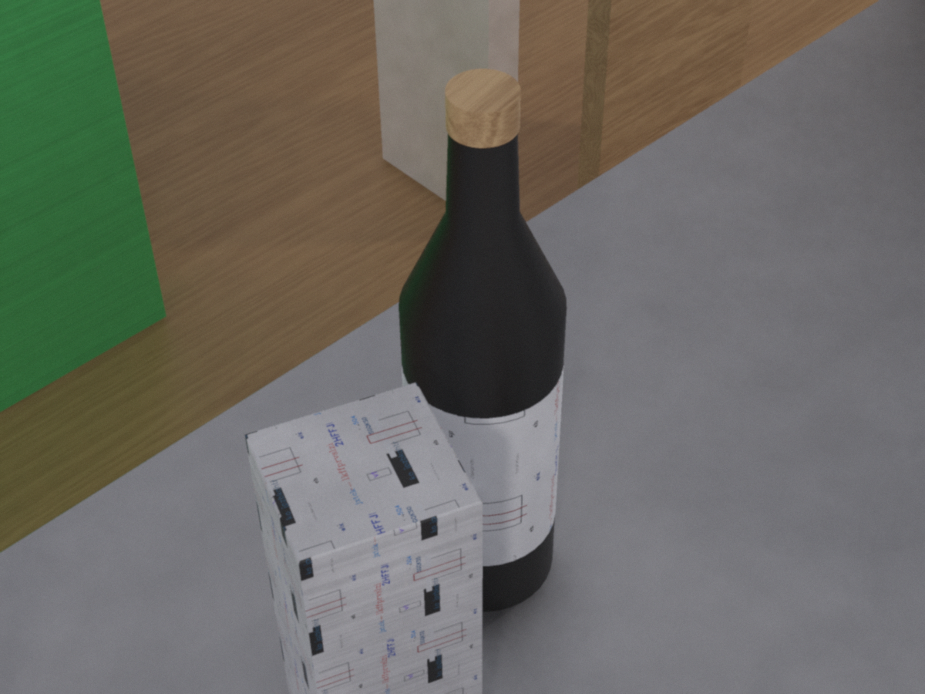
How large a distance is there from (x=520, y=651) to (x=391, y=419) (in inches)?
8.10

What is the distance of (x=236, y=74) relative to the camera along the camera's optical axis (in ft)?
8.541

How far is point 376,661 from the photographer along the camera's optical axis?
0.607 m

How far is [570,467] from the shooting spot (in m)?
0.832

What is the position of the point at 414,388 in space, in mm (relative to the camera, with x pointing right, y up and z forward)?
(-20, -17, 605)

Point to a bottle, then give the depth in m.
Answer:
(491, 337), 0.627 m

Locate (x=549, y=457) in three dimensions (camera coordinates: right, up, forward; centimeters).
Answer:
(4.2, -5.3, 70.2)

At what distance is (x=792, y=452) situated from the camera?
33.01 inches

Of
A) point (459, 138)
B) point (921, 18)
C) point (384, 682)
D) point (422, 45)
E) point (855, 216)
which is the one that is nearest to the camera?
point (459, 138)

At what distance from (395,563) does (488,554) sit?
16.6 cm

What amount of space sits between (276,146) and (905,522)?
1794mm

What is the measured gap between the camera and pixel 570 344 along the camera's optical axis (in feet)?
2.960

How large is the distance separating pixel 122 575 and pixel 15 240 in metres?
1.198

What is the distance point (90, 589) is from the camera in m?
0.775

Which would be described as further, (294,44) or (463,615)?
(294,44)

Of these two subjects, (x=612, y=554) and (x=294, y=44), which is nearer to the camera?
(x=612, y=554)

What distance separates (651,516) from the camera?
0.806 meters

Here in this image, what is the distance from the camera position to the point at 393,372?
0.887m
